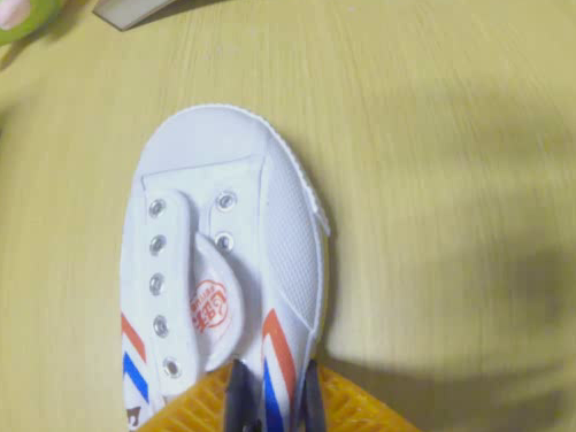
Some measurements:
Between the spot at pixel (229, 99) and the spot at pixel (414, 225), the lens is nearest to the spot at pixel (414, 225).
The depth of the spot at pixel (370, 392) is 16.1 cm.
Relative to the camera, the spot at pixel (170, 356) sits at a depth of 13.7 cm.
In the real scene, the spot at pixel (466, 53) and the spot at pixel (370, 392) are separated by 23.4 cm, point to point.
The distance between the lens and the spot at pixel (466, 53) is 20.2 cm.
